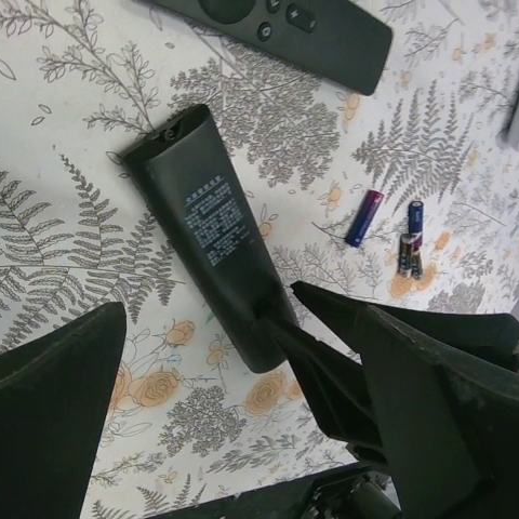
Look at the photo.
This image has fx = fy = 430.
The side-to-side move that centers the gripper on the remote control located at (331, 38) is 0.044 meters right.
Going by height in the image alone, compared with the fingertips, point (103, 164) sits higher.
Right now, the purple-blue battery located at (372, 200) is 0.189 meters from the gripper tips.
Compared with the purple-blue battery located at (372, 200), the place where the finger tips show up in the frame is lower.
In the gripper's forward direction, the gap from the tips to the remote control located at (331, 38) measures 0.142 meters.
